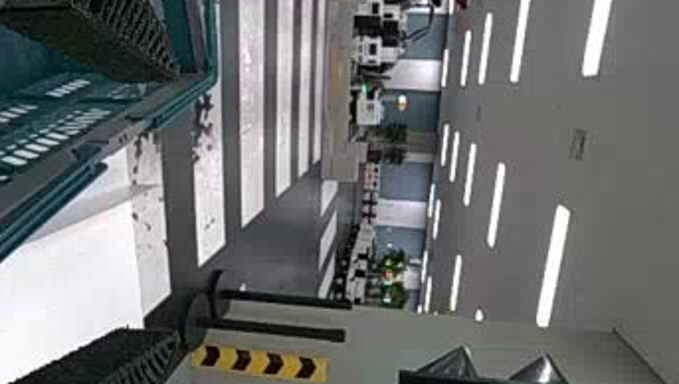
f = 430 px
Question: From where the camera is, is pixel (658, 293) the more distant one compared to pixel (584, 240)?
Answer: no

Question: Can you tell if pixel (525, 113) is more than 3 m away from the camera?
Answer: yes

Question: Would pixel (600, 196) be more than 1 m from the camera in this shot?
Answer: yes

